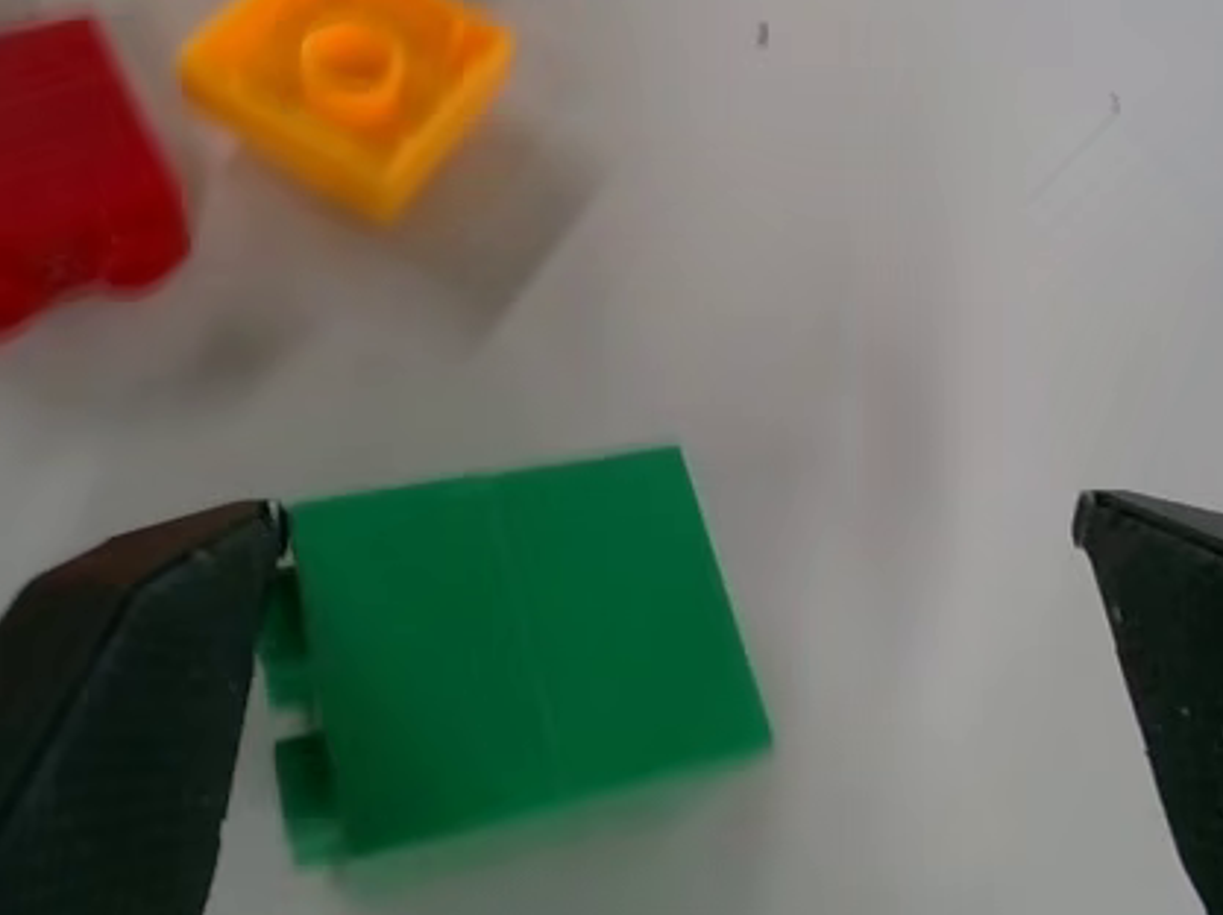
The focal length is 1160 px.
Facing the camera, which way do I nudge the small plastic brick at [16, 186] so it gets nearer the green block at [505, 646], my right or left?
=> left
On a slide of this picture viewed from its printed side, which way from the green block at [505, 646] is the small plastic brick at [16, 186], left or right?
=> left
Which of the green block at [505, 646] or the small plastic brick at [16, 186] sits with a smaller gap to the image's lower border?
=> the green block
